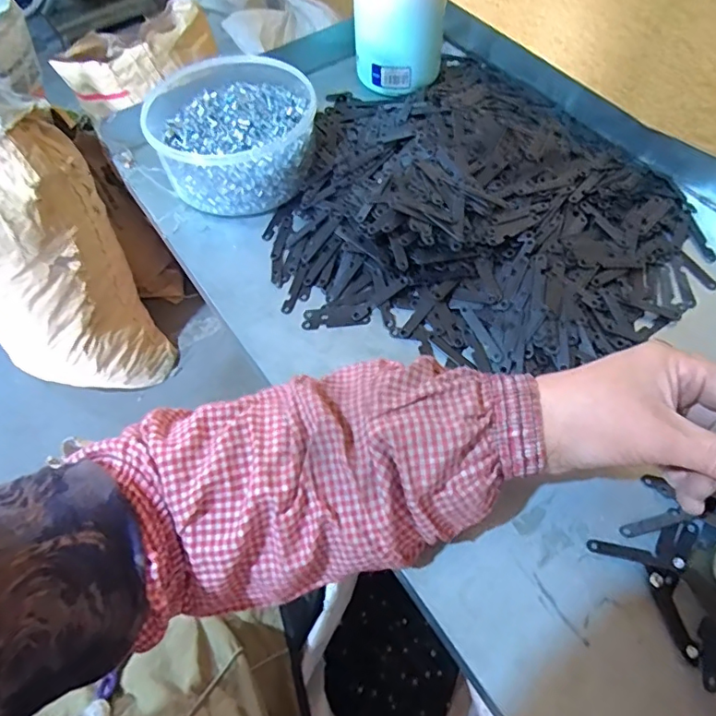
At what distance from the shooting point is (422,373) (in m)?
0.296

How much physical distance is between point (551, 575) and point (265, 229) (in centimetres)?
35.4

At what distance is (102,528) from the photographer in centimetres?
25.0

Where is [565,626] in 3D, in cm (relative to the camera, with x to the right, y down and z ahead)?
(11.5, 14.9, 29.7)

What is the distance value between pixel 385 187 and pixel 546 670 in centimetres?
35.4

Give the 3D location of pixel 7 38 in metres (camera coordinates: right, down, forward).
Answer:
(-0.793, -0.724, 1.215)

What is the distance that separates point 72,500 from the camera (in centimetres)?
25.0

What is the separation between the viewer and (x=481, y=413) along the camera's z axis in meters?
0.275

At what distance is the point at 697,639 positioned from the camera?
0.288m

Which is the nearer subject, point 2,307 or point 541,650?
point 541,650

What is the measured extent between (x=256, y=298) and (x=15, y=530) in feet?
0.818

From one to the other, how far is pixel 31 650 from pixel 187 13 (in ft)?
4.268

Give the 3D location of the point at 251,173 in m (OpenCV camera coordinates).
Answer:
(-0.092, -0.159, 0.462)

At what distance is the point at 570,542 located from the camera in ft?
1.056

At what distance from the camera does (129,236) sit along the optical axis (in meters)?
1.400

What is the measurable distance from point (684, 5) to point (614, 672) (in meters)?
1.295

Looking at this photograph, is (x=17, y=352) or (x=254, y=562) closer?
(x=254, y=562)

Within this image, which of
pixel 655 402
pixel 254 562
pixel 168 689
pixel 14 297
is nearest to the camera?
pixel 655 402

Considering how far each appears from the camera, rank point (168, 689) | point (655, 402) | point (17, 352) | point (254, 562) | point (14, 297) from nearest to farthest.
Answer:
point (655, 402) < point (254, 562) < point (168, 689) < point (14, 297) < point (17, 352)

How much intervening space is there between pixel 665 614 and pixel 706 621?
0.063 ft

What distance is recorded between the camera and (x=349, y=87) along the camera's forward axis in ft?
1.958

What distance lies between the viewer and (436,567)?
0.317m

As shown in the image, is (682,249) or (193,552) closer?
(193,552)
